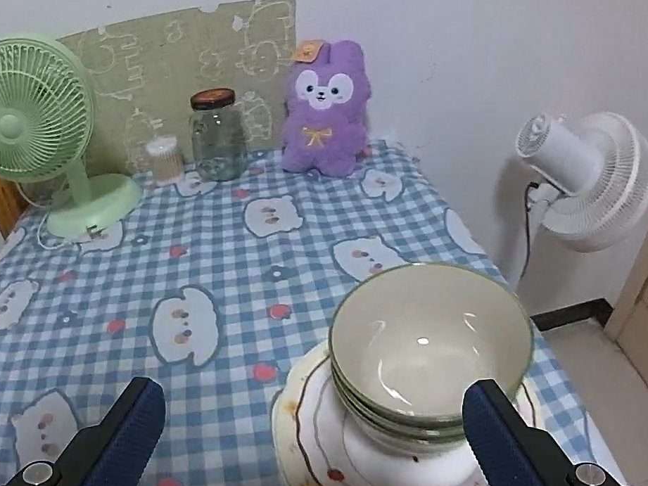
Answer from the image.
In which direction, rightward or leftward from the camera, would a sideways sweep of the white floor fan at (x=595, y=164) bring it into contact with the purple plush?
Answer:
leftward
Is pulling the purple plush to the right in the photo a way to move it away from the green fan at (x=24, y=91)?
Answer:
yes
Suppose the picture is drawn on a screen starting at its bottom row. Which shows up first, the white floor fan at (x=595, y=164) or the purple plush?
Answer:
the white floor fan
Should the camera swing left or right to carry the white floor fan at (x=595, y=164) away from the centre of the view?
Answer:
left
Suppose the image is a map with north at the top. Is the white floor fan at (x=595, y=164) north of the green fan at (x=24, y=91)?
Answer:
no
